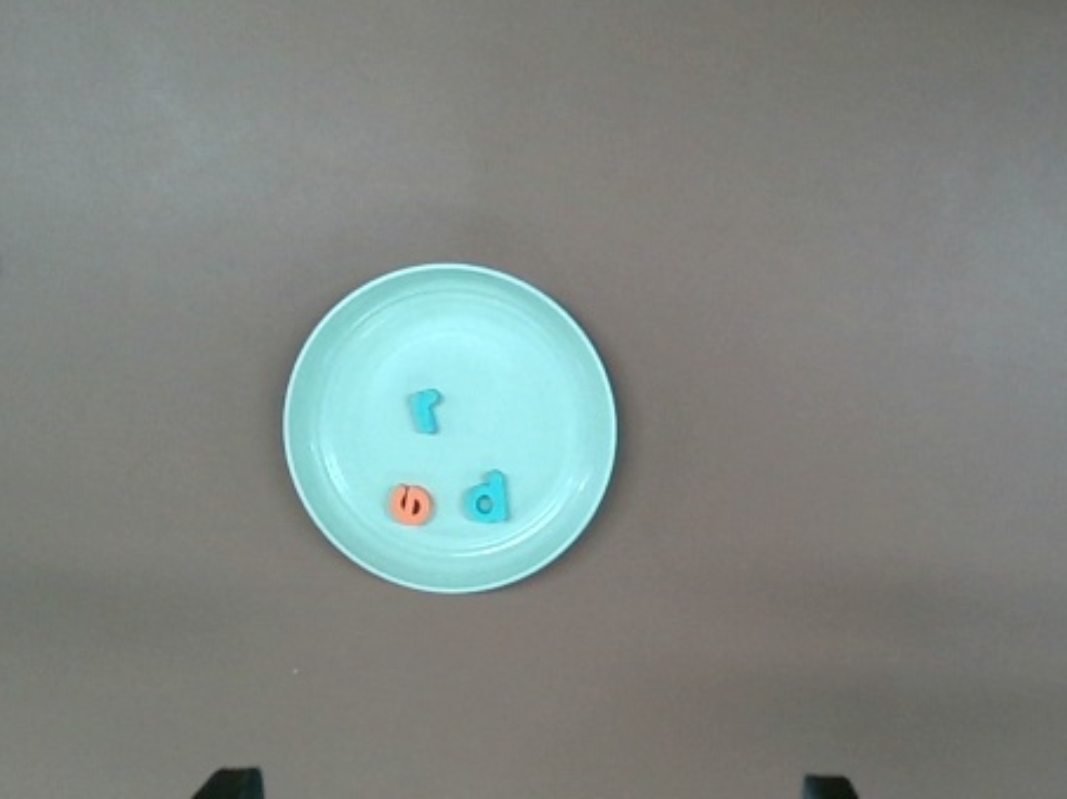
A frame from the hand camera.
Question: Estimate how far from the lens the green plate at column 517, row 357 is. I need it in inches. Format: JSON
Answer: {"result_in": 22.0}

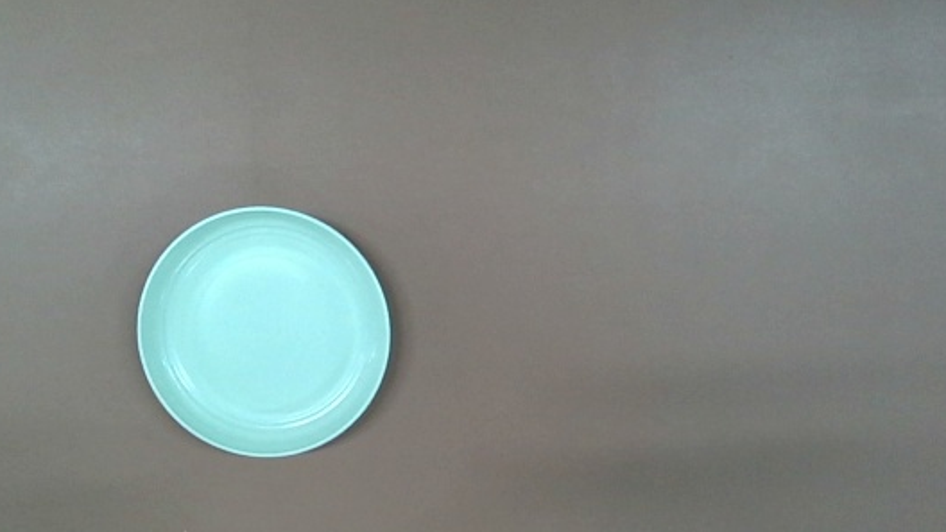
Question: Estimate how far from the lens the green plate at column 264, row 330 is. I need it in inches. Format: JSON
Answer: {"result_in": 22.2}

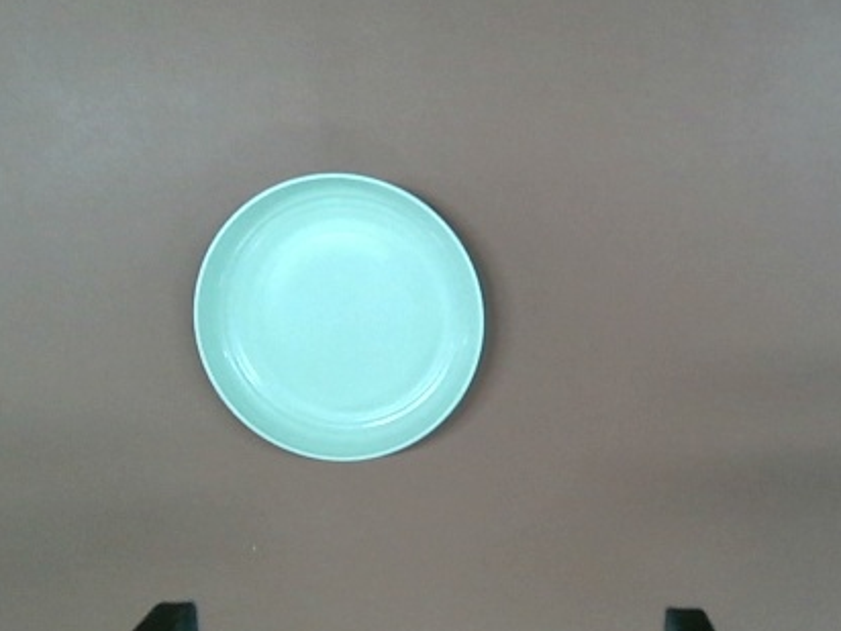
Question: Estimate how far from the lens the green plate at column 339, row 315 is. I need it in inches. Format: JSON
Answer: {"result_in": 22.0}

